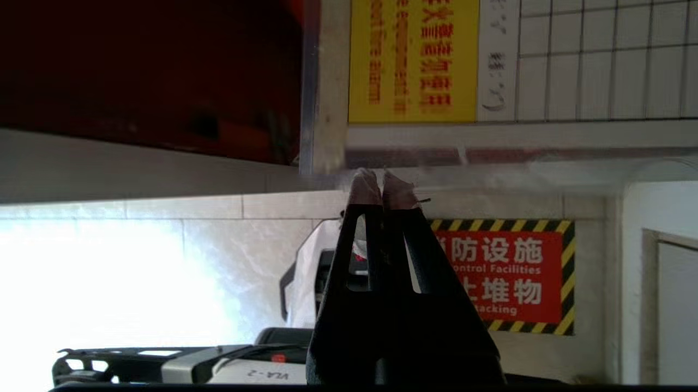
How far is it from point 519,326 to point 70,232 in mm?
2070

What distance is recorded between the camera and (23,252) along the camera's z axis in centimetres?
185.4

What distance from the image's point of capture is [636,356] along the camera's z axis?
1034mm

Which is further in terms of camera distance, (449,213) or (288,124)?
(449,213)

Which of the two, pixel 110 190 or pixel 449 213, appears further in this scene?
pixel 449 213

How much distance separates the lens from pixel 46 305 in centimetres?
184.0

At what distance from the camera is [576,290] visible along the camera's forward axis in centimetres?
115.0

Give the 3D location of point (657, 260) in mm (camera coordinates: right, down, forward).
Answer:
(857, 171, 972)

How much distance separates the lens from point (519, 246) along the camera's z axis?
3.837 feet

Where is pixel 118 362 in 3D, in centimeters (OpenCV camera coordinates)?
(-38.0, 27.1, 58.3)

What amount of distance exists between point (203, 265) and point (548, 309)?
1.375 metres

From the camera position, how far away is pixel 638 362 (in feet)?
3.365

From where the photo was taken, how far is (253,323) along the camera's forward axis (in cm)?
154.1

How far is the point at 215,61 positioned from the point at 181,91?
0.038 m

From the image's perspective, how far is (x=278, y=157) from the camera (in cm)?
27.3

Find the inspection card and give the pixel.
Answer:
(491, 65)

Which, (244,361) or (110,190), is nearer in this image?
(110,190)

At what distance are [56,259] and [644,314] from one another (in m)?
2.469

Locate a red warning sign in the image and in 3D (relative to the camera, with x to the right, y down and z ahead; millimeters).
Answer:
(506, 278), at (535, 270, 1197)
